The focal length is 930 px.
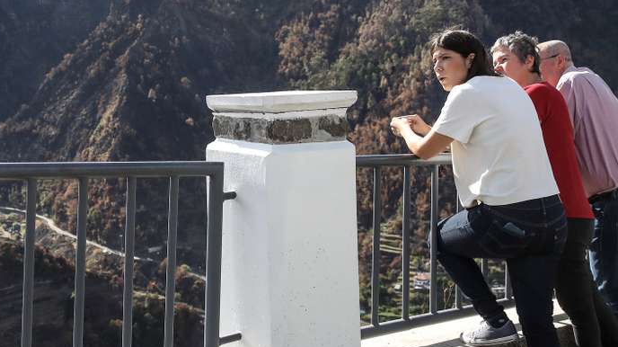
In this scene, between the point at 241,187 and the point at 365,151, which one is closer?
the point at 241,187

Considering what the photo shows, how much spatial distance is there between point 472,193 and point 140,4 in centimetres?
6593

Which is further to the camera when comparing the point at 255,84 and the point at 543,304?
the point at 255,84

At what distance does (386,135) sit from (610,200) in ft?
153

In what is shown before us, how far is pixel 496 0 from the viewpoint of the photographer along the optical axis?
57.3m

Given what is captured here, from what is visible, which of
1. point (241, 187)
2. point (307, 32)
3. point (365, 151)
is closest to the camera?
point (241, 187)

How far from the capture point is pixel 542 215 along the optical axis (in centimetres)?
275

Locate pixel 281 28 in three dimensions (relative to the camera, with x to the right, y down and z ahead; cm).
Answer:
(-192, -1014, 6536)

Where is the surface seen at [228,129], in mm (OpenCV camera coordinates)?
(-244, -132, 2823)

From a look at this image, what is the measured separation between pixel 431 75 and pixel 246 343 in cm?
4951

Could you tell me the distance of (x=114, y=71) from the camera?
206 feet

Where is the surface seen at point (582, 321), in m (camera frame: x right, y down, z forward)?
(0.94, 0.51, 3.17)

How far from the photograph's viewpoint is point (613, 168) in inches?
127

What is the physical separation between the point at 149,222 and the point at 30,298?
47431 millimetres

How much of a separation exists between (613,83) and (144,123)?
27.9 meters

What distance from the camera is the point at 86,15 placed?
70133 millimetres

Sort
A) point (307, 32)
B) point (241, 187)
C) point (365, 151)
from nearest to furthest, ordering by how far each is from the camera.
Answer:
point (241, 187) → point (365, 151) → point (307, 32)

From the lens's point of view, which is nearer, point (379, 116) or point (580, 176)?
point (580, 176)

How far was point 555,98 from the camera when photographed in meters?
2.95

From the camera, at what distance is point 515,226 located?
108 inches

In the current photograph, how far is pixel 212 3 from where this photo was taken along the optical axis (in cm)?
6694

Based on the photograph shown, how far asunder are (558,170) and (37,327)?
3579 cm

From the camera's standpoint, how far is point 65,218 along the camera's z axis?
160 ft
